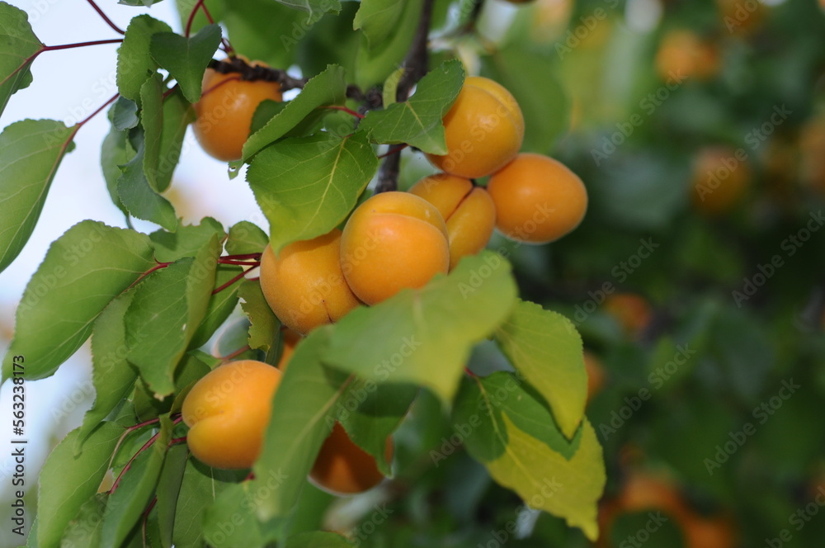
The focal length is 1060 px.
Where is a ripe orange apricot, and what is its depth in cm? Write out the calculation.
Pixel: (393, 246)
Endpoints: (347, 282), (437, 210)
Span in pixels = √((437 − 347)² + (282 − 210)²) = 115 px
Physical span ≈ 4.7 cm
Distance from the camera = focal length × physical span / span in pixels = 1060 × 4.7 / 115 = 43.3 cm
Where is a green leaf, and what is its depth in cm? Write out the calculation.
Pixel: (298, 425)
Endpoints: (268, 519), (327, 326)
Span in pixels = √((327 − 268)² + (519 − 326)²) = 202 px
Physical span ≈ 7.4 cm
Distance from the camera = focal length × physical span / span in pixels = 1060 × 7.4 / 202 = 38.8 cm
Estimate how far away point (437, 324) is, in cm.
35.6
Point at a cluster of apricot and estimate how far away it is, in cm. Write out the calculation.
Pixel: (378, 257)
Endpoints: (190, 442), (523, 119)
Span in pixels = √((523 − 190)² + (442 − 119)²) = 464 px
Physical span ≈ 20.0 cm
Distance from the camera = focal length × physical span / span in pixels = 1060 × 20.0 / 464 = 45.7 cm
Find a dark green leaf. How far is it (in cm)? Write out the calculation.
Pixel: (426, 328)
Endpoints: (342, 369), (514, 283)
Span in pixels = √((514 − 342)² + (369 − 283)²) = 192 px
Physical span ≈ 6.5 cm
Distance from the camera = focal length × physical span / span in pixels = 1060 × 6.5 / 192 = 35.9 cm
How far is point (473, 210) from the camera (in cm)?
50.0
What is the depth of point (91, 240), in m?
0.463
